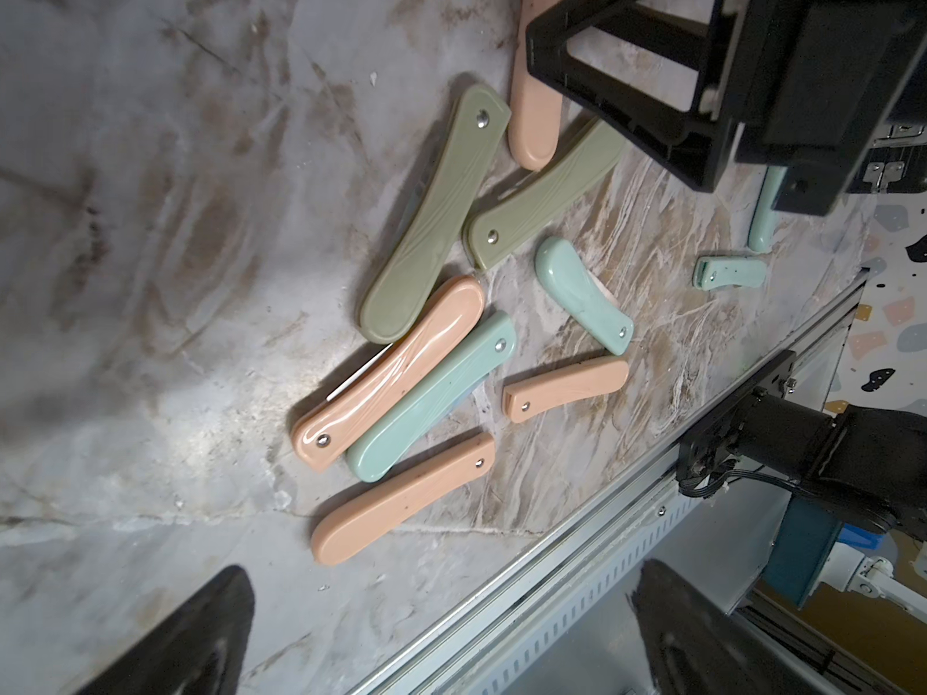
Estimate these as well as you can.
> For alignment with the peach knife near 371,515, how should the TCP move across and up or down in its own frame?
Left by 32 millimeters; down by 49 millimeters.
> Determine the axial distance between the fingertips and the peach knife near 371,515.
Roughly 65 millimeters.
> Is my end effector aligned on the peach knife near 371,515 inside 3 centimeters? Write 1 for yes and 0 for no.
0
